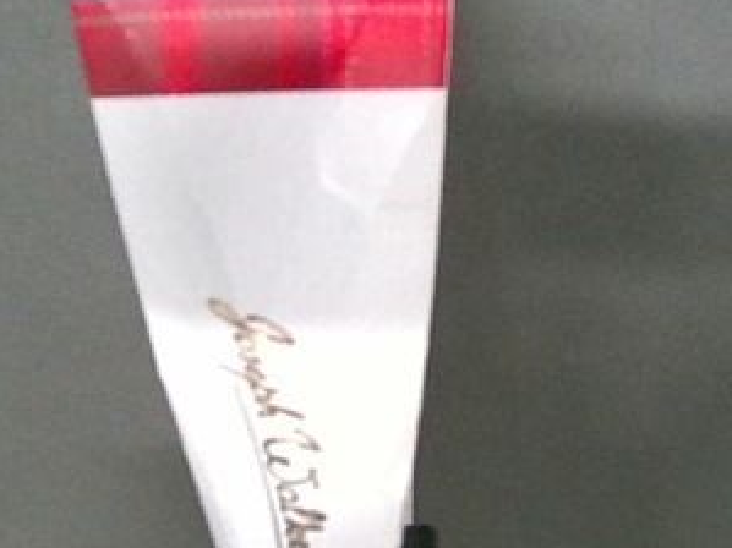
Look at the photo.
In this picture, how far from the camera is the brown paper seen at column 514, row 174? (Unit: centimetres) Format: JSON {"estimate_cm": null}
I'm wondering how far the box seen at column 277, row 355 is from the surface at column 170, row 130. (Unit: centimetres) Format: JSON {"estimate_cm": 2.9}
